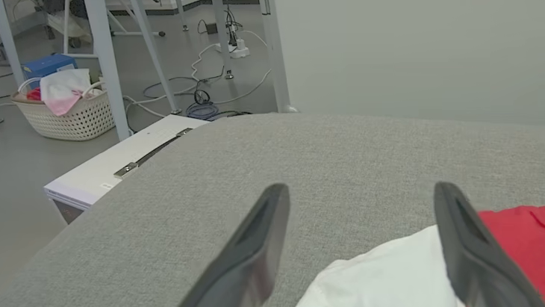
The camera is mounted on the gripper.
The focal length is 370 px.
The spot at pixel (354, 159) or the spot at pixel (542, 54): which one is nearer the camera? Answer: spot at pixel (354, 159)
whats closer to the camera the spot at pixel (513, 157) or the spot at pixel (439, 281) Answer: spot at pixel (439, 281)
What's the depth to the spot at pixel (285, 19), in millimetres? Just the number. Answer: 658
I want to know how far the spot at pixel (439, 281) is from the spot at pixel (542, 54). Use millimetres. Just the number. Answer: 495
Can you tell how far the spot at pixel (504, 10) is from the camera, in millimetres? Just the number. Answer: 495
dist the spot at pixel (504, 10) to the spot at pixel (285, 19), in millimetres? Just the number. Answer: 358
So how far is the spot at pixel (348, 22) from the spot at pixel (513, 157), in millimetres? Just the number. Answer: 396
